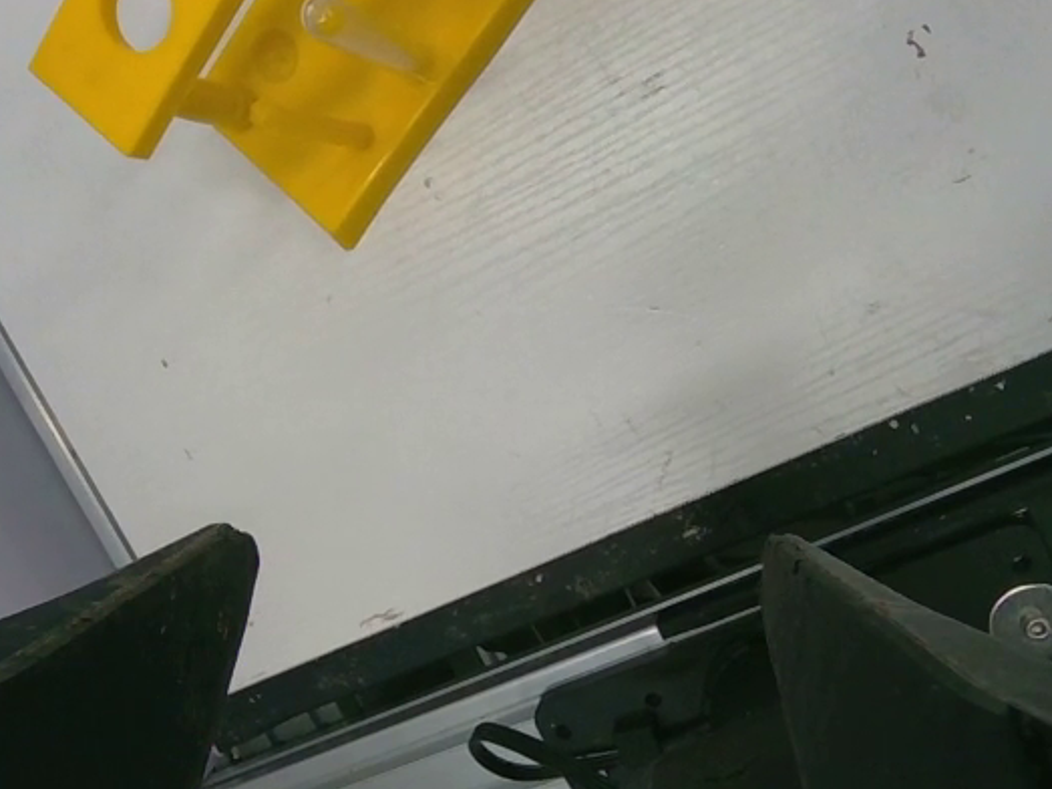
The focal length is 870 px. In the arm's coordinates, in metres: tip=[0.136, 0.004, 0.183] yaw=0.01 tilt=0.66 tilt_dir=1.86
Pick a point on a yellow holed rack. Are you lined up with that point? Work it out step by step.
Yellow holed rack: pixel (369, 37)
Where the gripper would land if lowered straight down: (627, 377)
Gap right in the picture ≈ -0.068 m
Gap up in the picture ≈ 0.105 m
Picture right, in the arm's axes = (cos(yaw), sin(yaw)) = (cos(0.01), sin(0.01)) = (1.000, 0.010)
Picture up, in the arm's axes = (-sin(yaw), cos(yaw)) = (-0.010, 1.000)
Move = gap right · picture right + gap up · picture up = -0.068 · (1.000, 0.010) + 0.105 · (-0.010, 1.000) = (-0.069, 0.104) m
New position = tip + move = (0.136, 0.004) + (-0.069, 0.104) = (0.067, 0.108) m
Distance to move = √((-0.069)² + 0.104²) = 0.125 m
Lined up (within 0.02 m)? 0.125 ≥ 0.02, so no
